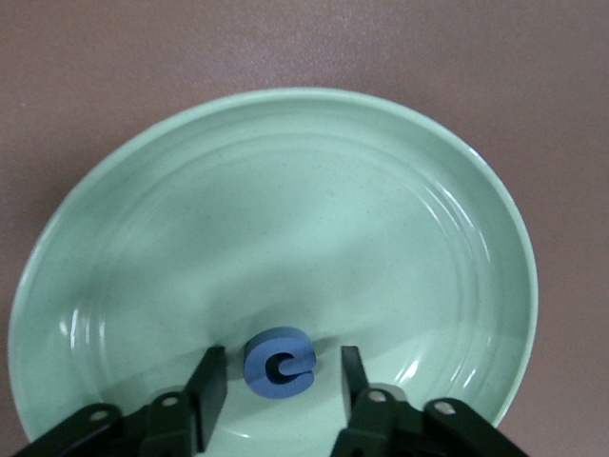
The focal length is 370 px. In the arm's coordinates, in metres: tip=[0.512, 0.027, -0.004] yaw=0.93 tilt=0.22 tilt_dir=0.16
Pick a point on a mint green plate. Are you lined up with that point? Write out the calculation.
Mint green plate: pixel (326, 213)
Spot straight below the gripper: (282, 364)
Offset right in the picture ~ 0.020 m
Offset up in the picture ~ 0.069 m
Picture right, in the arm's axes = (cos(yaw), sin(yaw)) = (cos(0.93), sin(0.93)) = (0.598, 0.802)
Picture up, in the arm's axes = (-sin(yaw), cos(yaw)) = (-0.802, 0.598)
Move = offset right * picture right + offset up * picture up = 0.020 * (0.598, 0.802) + 0.069 * (-0.802, 0.598) = (-0.043, 0.057) m
Goal = tip + move = (0.512, 0.027) + (-0.043, 0.057) = (0.469, 0.084) m
Distance to move = sqrt((-0.043)**2 + 0.057**2) = 0.071 m
Lined up (within 0.02 m)? 0.071 >= 0.02, so no
